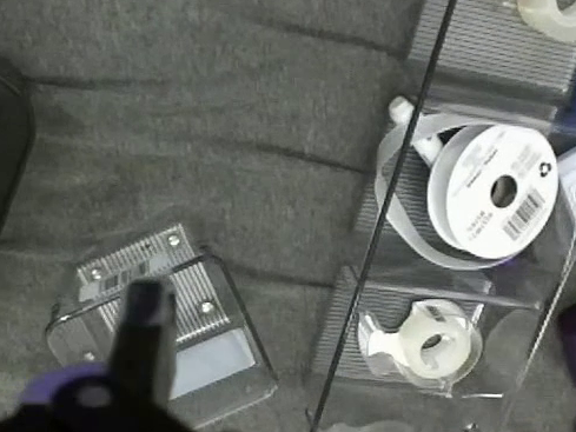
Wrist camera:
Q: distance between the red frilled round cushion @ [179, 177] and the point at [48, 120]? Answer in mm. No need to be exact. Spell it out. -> not in the image
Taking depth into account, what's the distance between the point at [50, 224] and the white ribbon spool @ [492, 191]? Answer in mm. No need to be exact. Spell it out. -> two hundred seventy millimetres
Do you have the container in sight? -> yes
